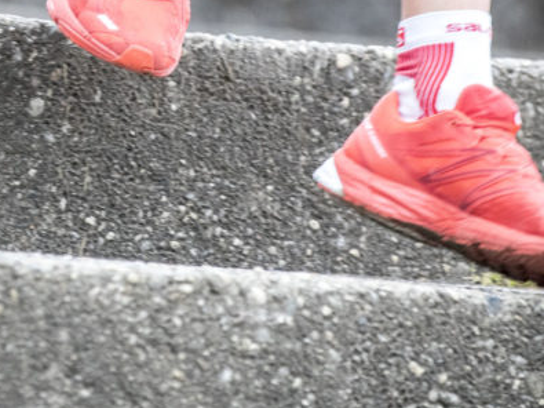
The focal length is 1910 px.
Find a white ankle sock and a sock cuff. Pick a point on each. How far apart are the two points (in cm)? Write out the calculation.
White ankle sock: pixel (441, 59), depth ≈ 143.7 cm
Sock cuff: pixel (441, 28), depth ≈ 144.0 cm
Difference in the image plane ≈ 2.4 cm
Depth difference = 144.0 - 143.7 = 0.3 cm
Distance = √(difference in the image plane² + depth difference²) = √(2.4² + 0.3²) = 2.4 cm
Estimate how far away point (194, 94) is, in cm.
168.8
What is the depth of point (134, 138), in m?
1.657
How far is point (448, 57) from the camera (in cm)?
143.3
